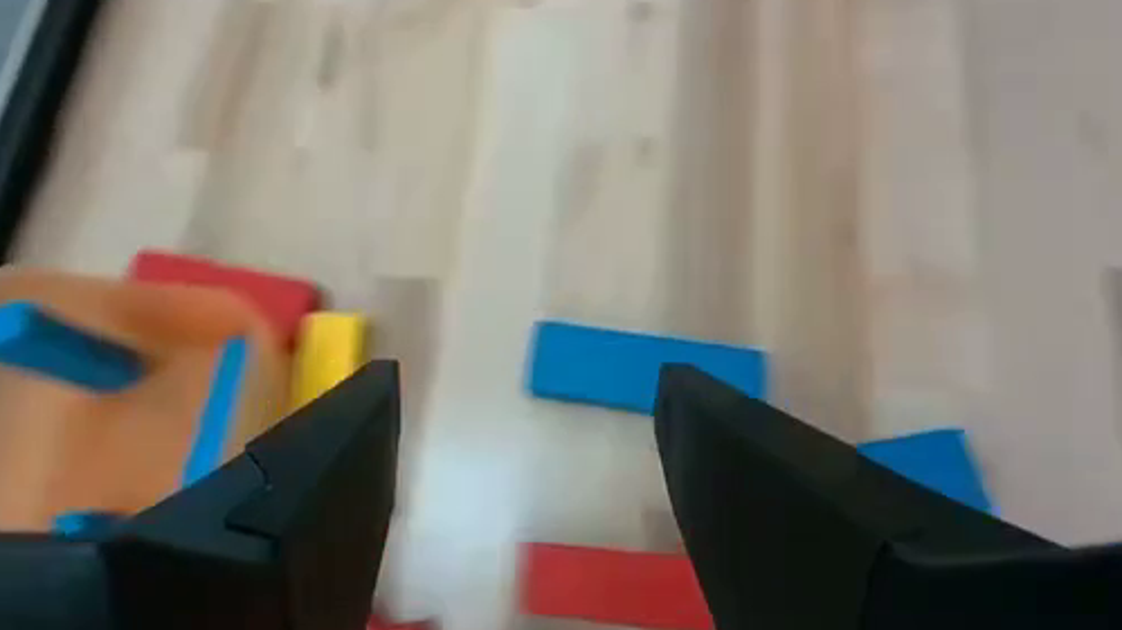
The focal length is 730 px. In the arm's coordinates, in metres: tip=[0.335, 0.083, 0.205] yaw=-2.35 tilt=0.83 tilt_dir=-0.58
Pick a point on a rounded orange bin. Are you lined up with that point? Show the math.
Rounded orange bin: at (79, 399)
Spot straight below the gripper: (602, 537)
Gap right in the image ≈ -0.231 m
Gap up in the image ≈ 0.064 m
Image right, in the arm's axes = (cos(yaw), sin(yaw)) = (cos(-2.35), sin(-2.35)) = (-0.703, -0.711)
Image up, in the arm's axes = (-sin(yaw), cos(yaw)) = (0.711, -0.703)
Move = gap right × image right + gap up × image up = -0.231 × (-0.703, -0.711) + 0.064 × (0.711, -0.703) = (0.208, 0.119) m
Target = tip + move = (0.335, 0.083) + (0.208, 0.119) = (0.543, 0.202) m
Length of the move = √(0.208² + 0.119²) = 0.240 m
Lined up (within 0.02 m)? 0.240 ≥ 0.02, so no
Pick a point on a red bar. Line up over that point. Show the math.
Red bar: at (617, 583)
Spot straight below the gripper: (602, 537)
Gap right in the image ≈ 0.005 m
Gap up in the image ≈ -0.016 m
Image right, in the arm's axes = (cos(yaw), sin(yaw)) = (cos(-2.35), sin(-2.35)) = (-0.703, -0.711)
Image up, in the arm's axes = (-sin(yaw), cos(yaw)) = (0.711, -0.703)
Move = gap right × image right + gap up × image up = 0.005 × (-0.703, -0.711) + (-0.016) × (0.711, -0.703) = (-0.015, 0.008) m
Target = tip + move = (0.335, 0.083) + (-0.015, 0.008) = (0.320, 0.091) m
Length of the move = √((-0.015)² + 0.008²) = 0.017 m
Lined up before moving (within 0.02 m)? 0.017 < 0.02, so yes
